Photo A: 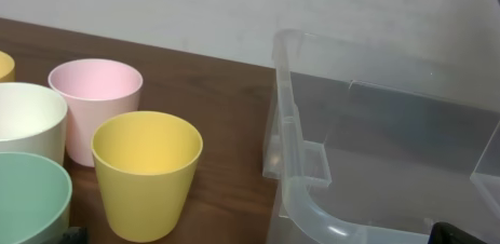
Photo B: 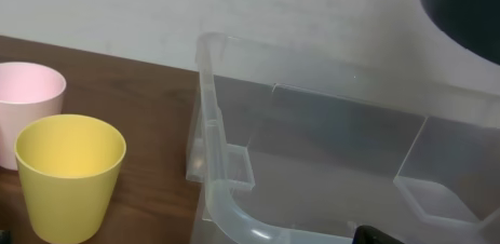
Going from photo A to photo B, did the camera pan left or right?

right

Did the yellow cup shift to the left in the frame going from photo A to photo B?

yes

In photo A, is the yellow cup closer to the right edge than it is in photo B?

yes

